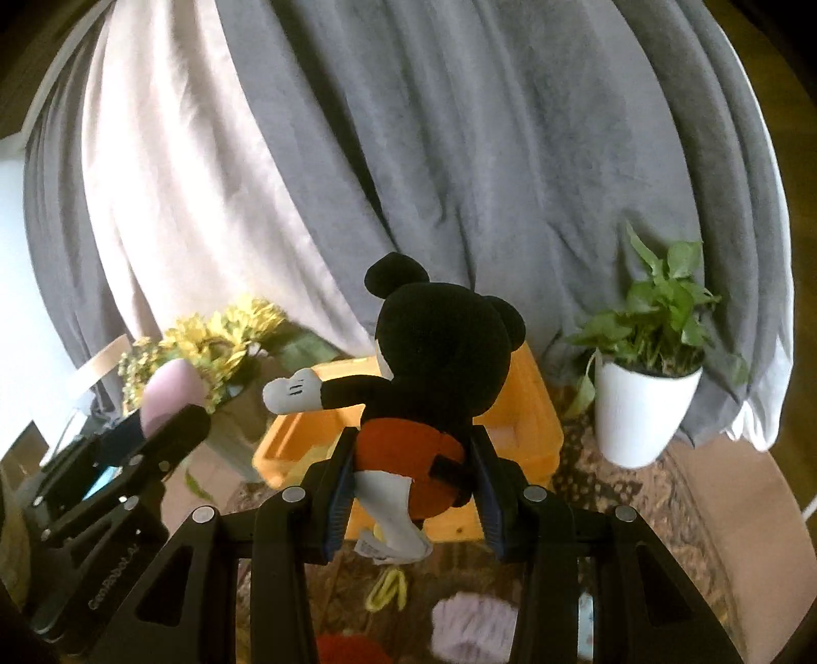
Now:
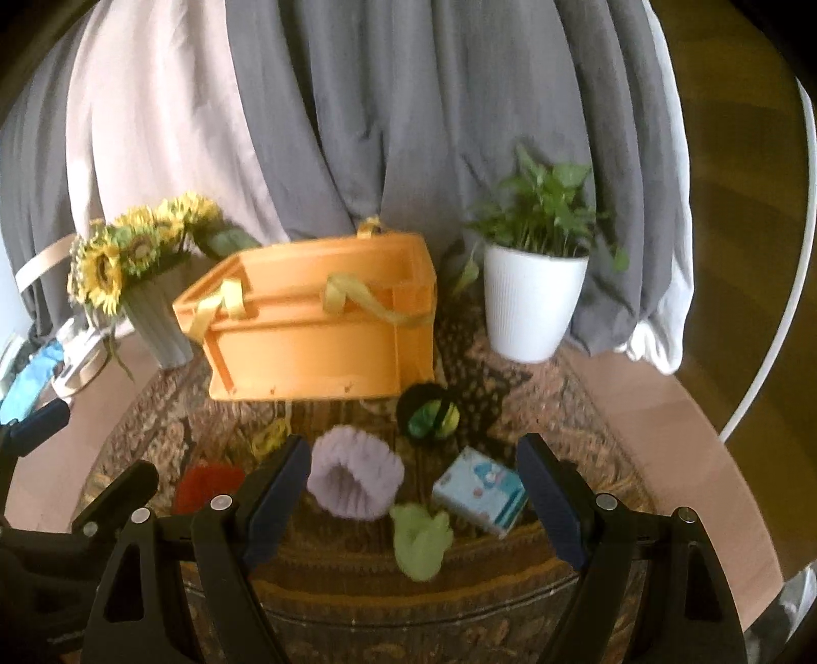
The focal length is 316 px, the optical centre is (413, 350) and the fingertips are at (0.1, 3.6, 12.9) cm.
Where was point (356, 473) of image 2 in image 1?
[484, 648]
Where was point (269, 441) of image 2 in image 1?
[382, 592]
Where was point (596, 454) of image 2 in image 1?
[695, 569]
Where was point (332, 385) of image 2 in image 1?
[443, 528]
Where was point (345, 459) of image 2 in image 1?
[475, 639]
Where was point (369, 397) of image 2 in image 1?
[483, 538]
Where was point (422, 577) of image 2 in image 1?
out of view
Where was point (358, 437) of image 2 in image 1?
[484, 608]
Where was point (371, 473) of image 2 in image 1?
[498, 641]
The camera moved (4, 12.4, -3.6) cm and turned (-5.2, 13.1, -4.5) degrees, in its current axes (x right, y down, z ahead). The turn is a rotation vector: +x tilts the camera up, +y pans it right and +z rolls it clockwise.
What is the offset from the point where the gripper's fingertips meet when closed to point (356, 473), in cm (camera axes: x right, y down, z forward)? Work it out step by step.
Match in image 1: (484, 648)
Lens distortion: too large to triangulate
Estimated depth ≈ 21.7 cm
Right of the camera ≈ -4.2 cm
Down from the camera ≈ 9.0 cm
From the fingertips = (right, down, depth) - fingertips = (-4.2, 9.0, 21.7) - (0.1, 3.6, 12.9) = (-4.3, 5.4, 8.8) cm
If I closed now, would that point be between the fingertips? no
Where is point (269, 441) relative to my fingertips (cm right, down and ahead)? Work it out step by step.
Match in image 1: (382, 592)
Lens distortion: too large to triangulate
Estimated depth ≈ 29.2 cm
Right of the camera ≈ -14.9 cm
Down from the camera ≈ 9.3 cm
From the fingertips = (right, down, depth) - fingertips = (-14.9, 9.3, 29.2) - (0.1, 3.6, 12.9) = (-15.0, 5.7, 16.3) cm
If I closed now, would that point be between the fingertips? no
